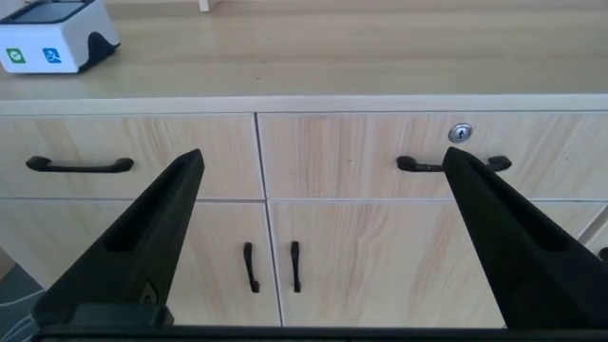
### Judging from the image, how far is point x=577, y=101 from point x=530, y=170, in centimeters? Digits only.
11

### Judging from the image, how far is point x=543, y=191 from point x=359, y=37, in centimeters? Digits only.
35

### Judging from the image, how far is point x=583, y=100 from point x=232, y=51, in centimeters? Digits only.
44

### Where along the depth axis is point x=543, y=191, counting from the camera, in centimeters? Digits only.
45

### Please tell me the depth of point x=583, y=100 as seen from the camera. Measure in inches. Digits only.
14

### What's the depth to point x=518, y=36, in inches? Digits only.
19

